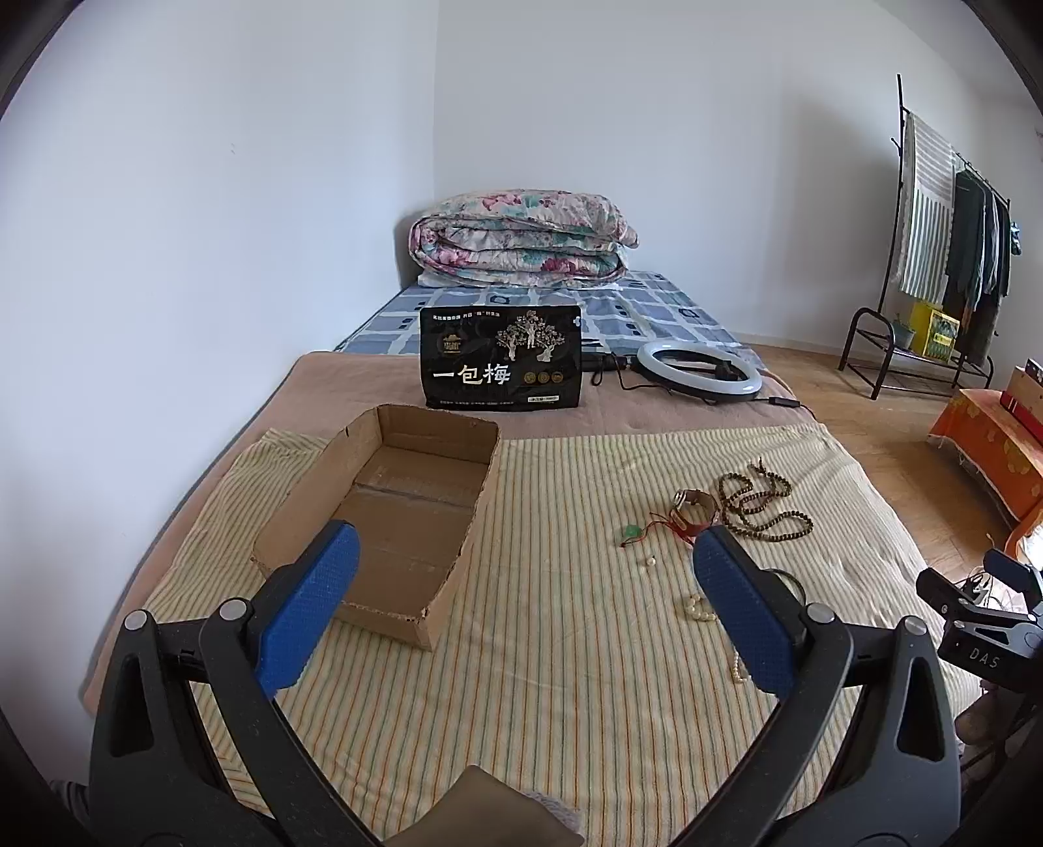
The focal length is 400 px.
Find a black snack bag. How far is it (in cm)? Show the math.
Position in the image: (483, 357)
Endpoints: (420, 358), (579, 358)
Size in pixels = 579 - 420 = 159 px
Real size: about 23.3 cm
Distance from the camera = focal length * real size / size in pixels = 400 * 23.3 / 159 = 58.6 cm
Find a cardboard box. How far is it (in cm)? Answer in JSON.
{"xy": [407, 474], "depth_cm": 45.4}
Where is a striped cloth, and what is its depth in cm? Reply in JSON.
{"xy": [570, 677], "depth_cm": 26.2}
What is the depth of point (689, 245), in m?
1.632
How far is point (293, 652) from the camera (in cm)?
6.6
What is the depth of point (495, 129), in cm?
139.8
